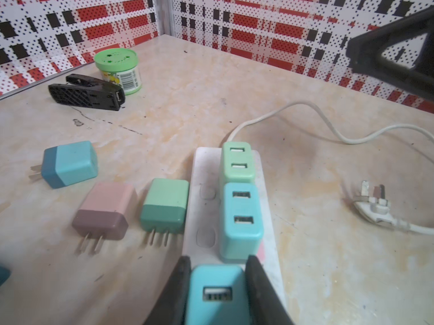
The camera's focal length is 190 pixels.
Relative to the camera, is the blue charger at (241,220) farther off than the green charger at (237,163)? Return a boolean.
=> false
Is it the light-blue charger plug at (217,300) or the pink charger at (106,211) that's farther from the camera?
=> the pink charger
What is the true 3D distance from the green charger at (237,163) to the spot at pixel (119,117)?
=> 23.6 cm
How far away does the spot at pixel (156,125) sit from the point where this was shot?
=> 29.5 cm
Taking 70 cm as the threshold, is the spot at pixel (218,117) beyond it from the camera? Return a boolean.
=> false
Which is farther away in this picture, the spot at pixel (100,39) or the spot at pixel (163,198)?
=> the spot at pixel (100,39)
